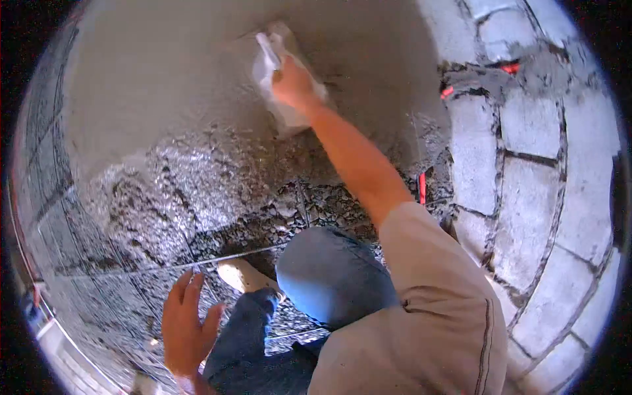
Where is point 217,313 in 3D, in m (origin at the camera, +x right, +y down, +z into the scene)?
(-0.145, 0.163, 0.237)

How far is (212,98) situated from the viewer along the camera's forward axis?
0.40 metres

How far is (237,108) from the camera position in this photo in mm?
419

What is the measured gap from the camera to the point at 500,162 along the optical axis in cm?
39.2

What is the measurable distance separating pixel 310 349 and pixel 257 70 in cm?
67.0

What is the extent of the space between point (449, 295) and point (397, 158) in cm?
51.6

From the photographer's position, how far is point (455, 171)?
1.939 ft

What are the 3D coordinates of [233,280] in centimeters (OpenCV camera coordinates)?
(-27.5, 25.7, 59.0)

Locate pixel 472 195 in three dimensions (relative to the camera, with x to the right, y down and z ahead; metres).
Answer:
(0.524, -0.023, 0.534)

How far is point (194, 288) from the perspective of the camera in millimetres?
231

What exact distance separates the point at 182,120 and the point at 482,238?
976 millimetres

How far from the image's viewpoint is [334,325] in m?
0.31

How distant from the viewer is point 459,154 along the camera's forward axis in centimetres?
54.6

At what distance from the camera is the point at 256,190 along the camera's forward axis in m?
0.53

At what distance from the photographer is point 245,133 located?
1.464 ft
